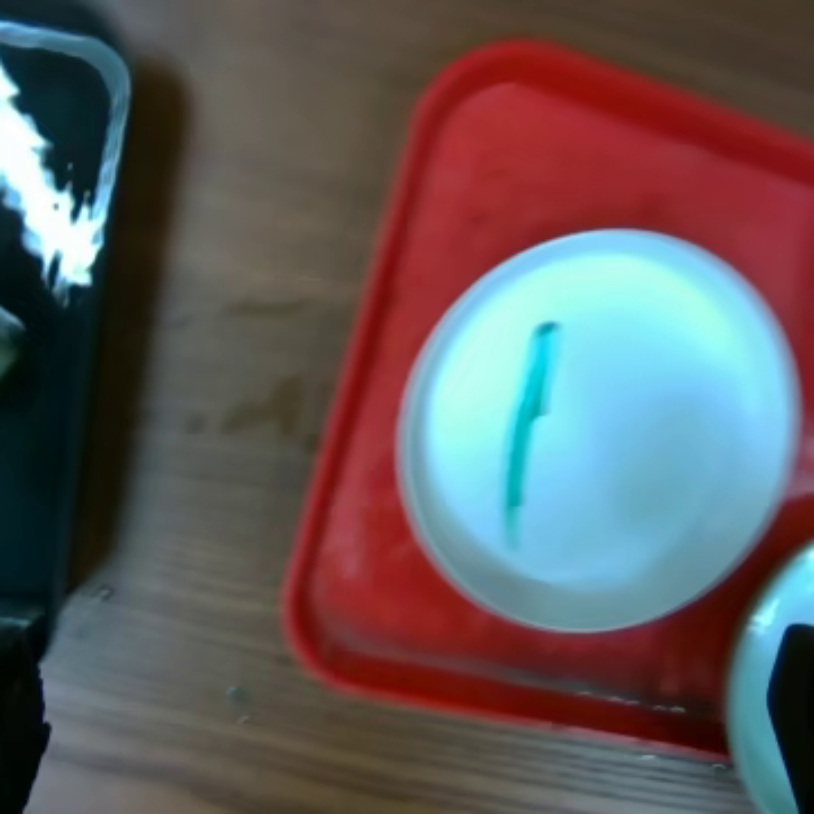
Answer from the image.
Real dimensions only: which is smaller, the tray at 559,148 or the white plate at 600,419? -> The white plate
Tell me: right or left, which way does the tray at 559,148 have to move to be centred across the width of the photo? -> Left
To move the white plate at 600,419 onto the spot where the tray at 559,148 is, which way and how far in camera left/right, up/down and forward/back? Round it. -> Left by 2 cm, up by 12 cm, back by 2 cm
